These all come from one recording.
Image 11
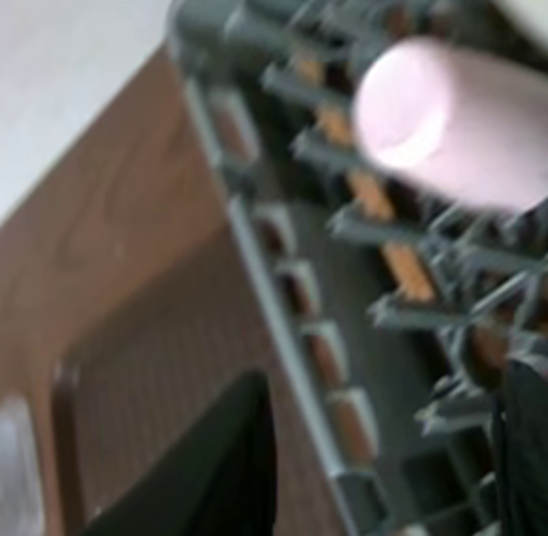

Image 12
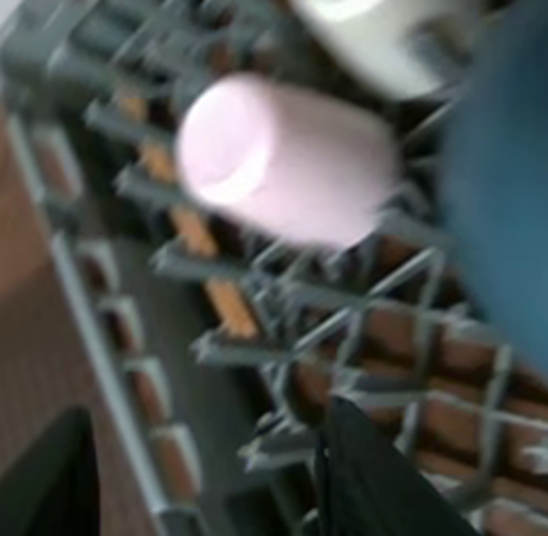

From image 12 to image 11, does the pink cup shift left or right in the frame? right
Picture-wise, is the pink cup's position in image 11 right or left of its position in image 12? right
